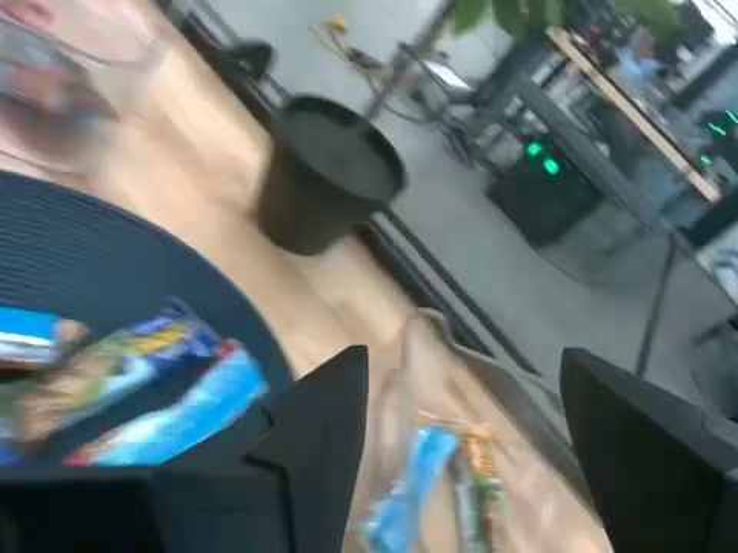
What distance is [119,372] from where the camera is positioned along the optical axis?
0.957 feet

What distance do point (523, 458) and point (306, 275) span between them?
0.258 meters

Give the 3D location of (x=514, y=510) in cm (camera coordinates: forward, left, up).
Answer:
(39.9, -12.0, -19.3)

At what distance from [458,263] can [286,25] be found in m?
1.766

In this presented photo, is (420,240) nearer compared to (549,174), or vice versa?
(420,240)

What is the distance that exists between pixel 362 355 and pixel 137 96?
460 millimetres

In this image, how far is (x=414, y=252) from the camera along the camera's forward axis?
1.723 ft

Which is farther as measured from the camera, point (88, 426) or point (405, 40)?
point (405, 40)

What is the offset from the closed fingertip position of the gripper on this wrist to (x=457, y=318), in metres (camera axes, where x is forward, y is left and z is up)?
(0.391, -0.068, -0.023)

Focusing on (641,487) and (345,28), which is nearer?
(641,487)

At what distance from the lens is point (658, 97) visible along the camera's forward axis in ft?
8.729

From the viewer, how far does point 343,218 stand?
411mm

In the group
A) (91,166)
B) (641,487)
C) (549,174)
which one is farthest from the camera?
(549,174)

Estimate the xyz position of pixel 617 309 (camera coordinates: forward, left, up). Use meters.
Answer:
(2.893, -1.511, -0.201)

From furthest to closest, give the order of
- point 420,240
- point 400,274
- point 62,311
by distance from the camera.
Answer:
point 420,240
point 400,274
point 62,311

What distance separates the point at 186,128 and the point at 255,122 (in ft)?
0.277

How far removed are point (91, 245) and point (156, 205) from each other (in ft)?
0.217

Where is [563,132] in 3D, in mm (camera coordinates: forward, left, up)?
(2610, -1055, 779)

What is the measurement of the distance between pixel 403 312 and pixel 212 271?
7.13 inches

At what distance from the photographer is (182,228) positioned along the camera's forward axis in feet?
1.327

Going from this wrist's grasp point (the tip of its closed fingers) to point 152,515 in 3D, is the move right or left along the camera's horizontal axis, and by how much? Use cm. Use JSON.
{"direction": "left", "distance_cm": 3.7}

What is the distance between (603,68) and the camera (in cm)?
257.3

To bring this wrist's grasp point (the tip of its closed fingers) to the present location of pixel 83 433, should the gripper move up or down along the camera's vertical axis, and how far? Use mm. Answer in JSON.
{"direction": "down", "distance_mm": 64}

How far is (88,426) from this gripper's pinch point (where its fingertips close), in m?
0.253

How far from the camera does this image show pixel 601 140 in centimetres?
269.3

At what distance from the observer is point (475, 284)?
2219mm

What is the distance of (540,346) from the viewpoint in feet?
7.191
